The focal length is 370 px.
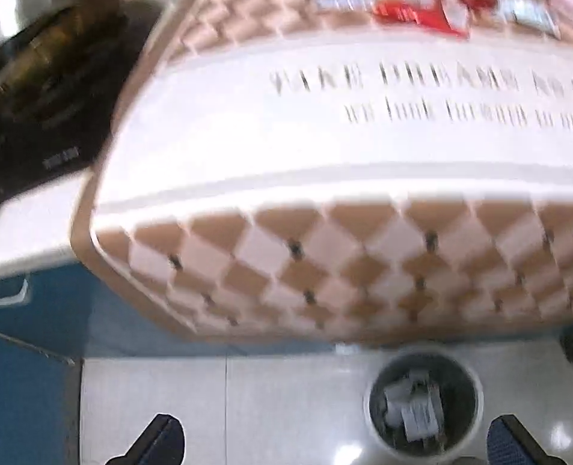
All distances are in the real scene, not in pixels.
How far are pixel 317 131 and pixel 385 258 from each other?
146mm

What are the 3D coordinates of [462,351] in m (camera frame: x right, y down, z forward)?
(0.497, 0.325, 0.922)

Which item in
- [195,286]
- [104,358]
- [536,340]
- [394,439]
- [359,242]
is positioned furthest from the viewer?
[104,358]

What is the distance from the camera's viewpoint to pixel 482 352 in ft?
2.95

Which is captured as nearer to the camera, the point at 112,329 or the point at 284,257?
the point at 284,257

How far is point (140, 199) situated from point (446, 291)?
0.37 m

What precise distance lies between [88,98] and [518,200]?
607 millimetres

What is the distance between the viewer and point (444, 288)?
1.368 feet

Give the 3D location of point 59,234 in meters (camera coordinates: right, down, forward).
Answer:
(-0.280, -0.013, 0.397)

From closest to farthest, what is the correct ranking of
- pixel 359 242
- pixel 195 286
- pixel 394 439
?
pixel 359 242 → pixel 195 286 → pixel 394 439

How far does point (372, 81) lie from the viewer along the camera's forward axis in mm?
387

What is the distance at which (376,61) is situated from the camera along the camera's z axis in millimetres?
410

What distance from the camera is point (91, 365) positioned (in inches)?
46.50

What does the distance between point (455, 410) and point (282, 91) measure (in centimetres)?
71.3

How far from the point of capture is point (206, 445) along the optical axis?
948mm

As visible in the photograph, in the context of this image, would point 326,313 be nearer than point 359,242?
No

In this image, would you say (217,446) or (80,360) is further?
(80,360)

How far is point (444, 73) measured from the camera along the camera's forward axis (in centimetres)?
37.7

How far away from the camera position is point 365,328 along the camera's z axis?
0.52 metres

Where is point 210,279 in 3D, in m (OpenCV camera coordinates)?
(-0.088, 0.052, 0.422)

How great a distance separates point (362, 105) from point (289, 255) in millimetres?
174

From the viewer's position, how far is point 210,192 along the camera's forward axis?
1.136 ft

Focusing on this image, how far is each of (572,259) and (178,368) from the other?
1095mm
